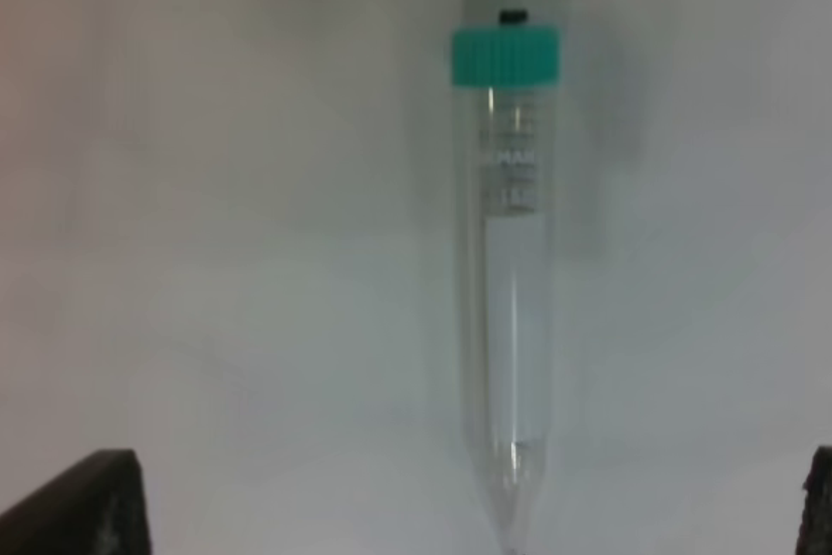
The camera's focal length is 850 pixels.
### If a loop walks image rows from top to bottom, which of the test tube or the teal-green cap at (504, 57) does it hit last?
The test tube

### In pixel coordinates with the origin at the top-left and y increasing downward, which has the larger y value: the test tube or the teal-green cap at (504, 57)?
The test tube

